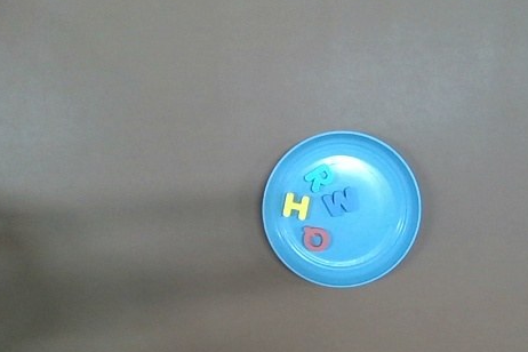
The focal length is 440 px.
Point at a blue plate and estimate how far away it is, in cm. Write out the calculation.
Position in the image: (342, 193)
Endpoints: (263, 209), (420, 209)
Span in the image = 420 − 263 = 157 px
Real span ≈ 19.5 cm
Distance = focal length × real span ÷ span in the image = 440 × 19.5 ÷ 157 = 54.6 cm
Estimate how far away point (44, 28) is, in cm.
52.7
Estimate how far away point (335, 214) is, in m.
0.565
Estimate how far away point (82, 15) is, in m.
0.525
